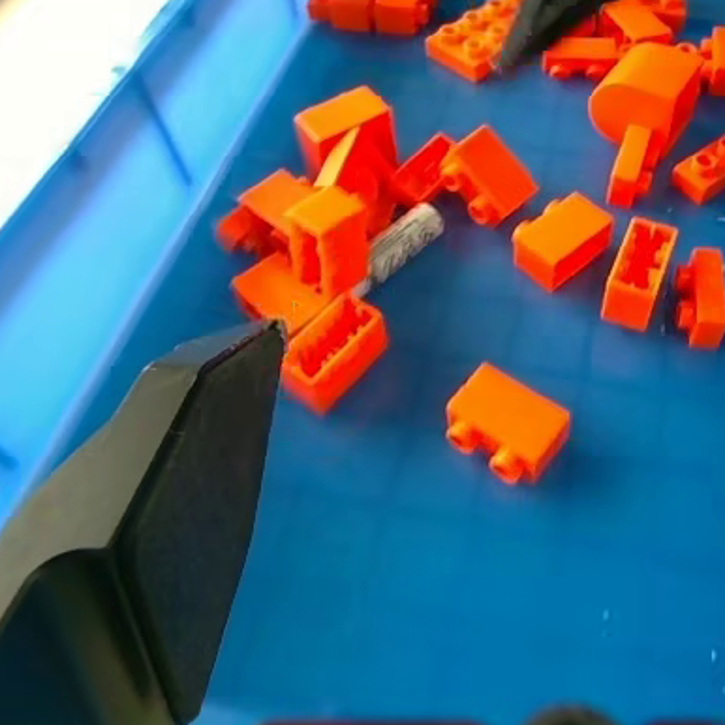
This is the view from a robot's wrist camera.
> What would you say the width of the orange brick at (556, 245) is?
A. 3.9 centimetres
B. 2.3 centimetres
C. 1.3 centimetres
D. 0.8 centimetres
B
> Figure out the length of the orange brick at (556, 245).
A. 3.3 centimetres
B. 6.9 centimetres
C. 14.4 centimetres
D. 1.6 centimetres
A
